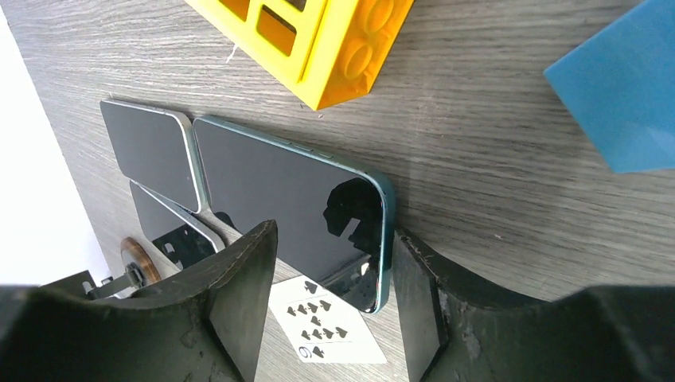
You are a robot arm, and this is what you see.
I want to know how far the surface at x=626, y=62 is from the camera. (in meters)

About 0.068 meters.

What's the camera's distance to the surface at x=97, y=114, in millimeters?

About 331 millimeters.

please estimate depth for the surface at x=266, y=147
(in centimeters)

About 17.2 centimeters.

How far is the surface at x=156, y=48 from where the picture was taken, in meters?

About 0.219 meters.

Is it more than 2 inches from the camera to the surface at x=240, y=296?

Yes.

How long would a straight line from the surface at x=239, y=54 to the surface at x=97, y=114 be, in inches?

About 9.6 inches.

